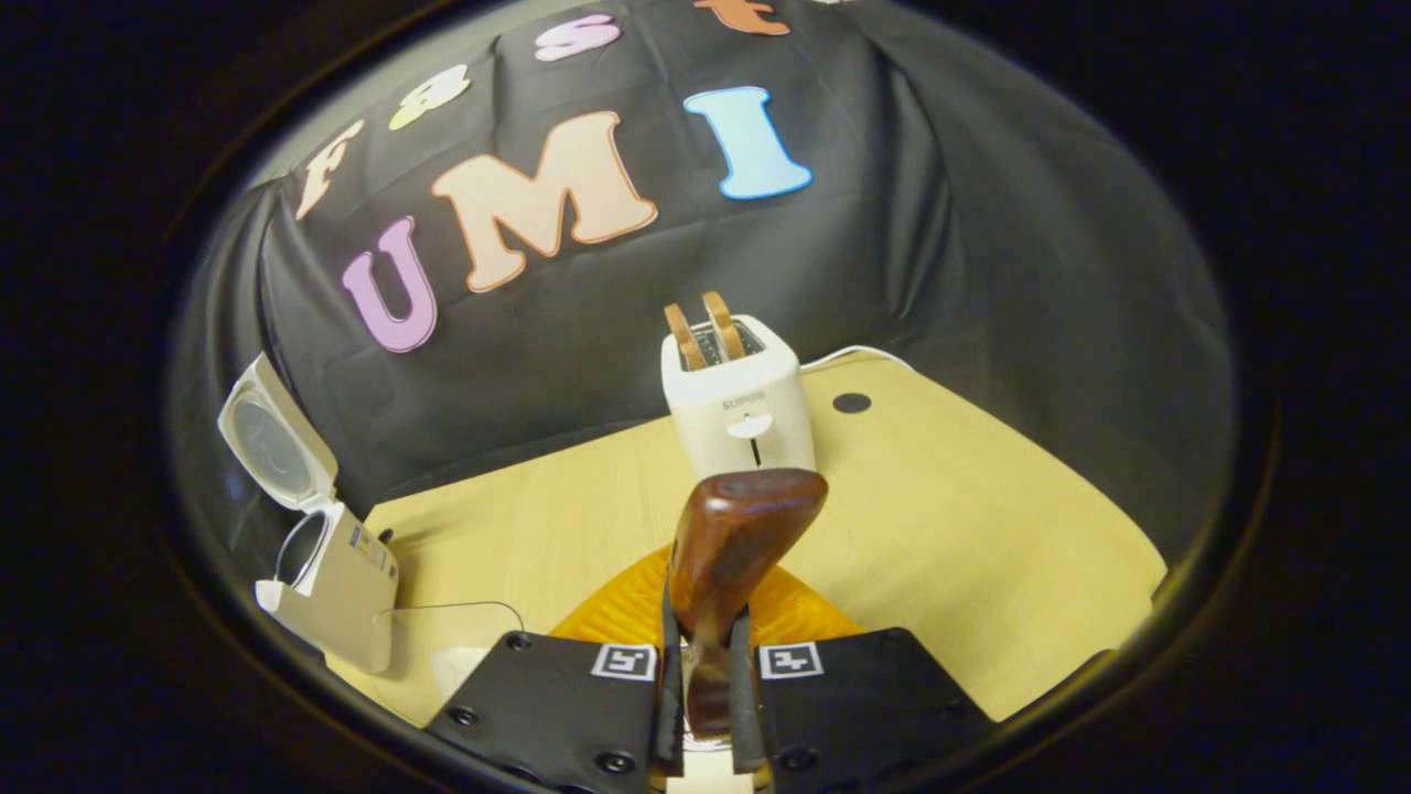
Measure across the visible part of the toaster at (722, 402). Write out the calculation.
Physical span: about 11.4 cm
Edge pixels: (672, 412), (801, 387)
Span in pixels = sqrt((801 - 672)^2 + (412 - 387)^2) = 131 px
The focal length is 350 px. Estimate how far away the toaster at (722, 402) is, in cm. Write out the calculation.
Depth = focal length * physical span / span in pixels = 350 * 11.4 / 131 = 30.5 cm
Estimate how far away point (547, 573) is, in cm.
33.2
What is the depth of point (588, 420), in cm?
70.4
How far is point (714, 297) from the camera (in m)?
0.387
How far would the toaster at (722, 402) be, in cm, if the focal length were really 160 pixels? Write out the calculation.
Depth = focal length * physical span / span in pixels = 160 * 11.4 / 131 = 13.9 cm
